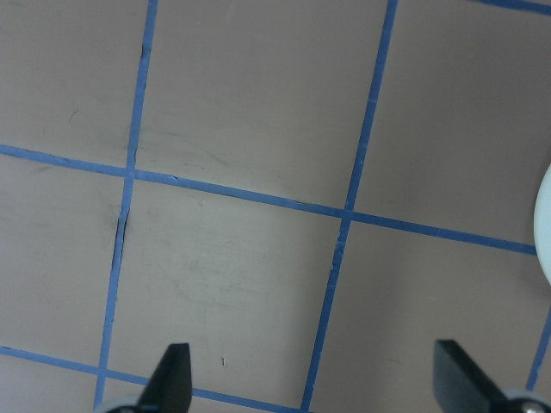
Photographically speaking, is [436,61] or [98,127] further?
[98,127]

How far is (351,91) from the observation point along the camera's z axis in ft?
1.34

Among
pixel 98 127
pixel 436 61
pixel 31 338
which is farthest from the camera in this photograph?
pixel 31 338

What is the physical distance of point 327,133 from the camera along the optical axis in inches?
16.32

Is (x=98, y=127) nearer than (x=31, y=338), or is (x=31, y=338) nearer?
(x=98, y=127)

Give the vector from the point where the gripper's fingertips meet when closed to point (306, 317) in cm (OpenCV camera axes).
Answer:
(1.9, 6.6, 28.1)

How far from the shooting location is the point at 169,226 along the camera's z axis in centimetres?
43.6

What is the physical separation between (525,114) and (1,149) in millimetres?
556

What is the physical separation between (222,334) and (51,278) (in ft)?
0.67

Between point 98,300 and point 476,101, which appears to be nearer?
point 476,101

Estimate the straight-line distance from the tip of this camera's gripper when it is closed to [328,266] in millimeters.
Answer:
276

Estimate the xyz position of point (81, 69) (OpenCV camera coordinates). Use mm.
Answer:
(-209, -144, 419)

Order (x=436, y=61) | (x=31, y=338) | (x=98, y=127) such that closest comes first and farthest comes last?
(x=436, y=61)
(x=98, y=127)
(x=31, y=338)

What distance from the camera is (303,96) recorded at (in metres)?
0.41

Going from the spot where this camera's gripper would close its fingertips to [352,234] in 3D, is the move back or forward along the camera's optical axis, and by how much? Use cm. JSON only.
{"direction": "forward", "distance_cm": 26.6}

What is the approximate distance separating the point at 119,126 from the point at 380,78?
27.8cm

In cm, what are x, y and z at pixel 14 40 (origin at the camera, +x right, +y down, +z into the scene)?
(-28.1, -17.6, 41.9)

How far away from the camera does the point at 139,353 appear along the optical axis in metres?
0.46

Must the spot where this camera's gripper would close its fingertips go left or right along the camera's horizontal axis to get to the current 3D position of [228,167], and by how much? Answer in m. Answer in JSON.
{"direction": "left", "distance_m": 0.066}

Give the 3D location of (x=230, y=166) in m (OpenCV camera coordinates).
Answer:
(-0.052, -0.042, 0.424)

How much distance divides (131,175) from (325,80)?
230mm

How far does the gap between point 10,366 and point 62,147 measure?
10.63 inches

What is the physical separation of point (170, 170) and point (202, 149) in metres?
0.04

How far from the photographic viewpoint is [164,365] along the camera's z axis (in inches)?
5.04

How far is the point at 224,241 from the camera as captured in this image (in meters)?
0.43

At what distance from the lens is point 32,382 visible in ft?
1.54

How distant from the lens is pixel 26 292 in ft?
1.50
